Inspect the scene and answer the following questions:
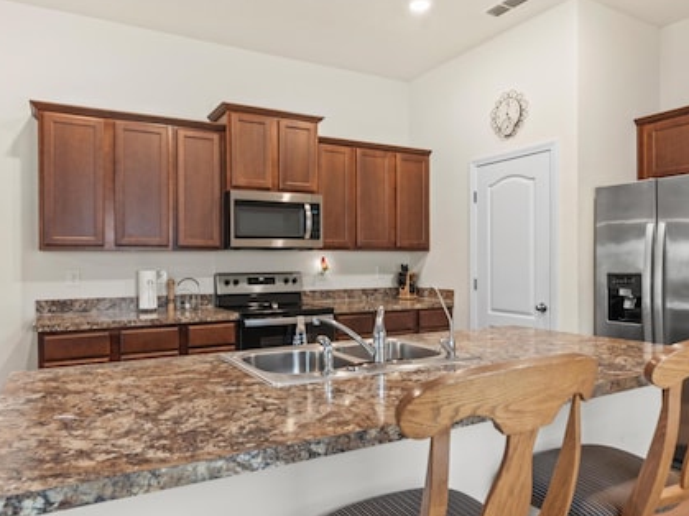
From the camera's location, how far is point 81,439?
1010 mm

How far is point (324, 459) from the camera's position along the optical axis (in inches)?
50.4

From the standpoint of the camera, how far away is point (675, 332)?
126 inches

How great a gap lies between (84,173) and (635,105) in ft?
12.9

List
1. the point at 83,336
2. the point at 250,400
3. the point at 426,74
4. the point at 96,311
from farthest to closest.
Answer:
the point at 426,74 → the point at 96,311 → the point at 83,336 → the point at 250,400

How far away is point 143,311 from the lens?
3.78 meters

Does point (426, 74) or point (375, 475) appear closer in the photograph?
point (375, 475)

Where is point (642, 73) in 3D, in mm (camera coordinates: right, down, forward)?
(2216, -1376, 4069)

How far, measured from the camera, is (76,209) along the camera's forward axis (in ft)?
11.2

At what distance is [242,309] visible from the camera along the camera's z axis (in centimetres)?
399

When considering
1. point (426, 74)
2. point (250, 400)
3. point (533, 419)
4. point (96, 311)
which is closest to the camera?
point (533, 419)

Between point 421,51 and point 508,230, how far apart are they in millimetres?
1716

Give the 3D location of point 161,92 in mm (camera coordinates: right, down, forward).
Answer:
(-1435, -1291, 4097)

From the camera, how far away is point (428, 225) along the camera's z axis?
16.4 ft

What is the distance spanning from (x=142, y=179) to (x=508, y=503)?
10.9ft

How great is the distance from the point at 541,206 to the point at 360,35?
76.1 inches

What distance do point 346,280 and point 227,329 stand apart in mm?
1593

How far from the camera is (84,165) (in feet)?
11.3

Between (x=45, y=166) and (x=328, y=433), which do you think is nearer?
(x=328, y=433)

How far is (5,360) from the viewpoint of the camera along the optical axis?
3.48 meters

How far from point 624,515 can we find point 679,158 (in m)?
3.21

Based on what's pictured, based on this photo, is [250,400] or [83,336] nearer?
[250,400]

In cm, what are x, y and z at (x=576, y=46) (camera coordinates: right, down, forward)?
(156, -142, 366)
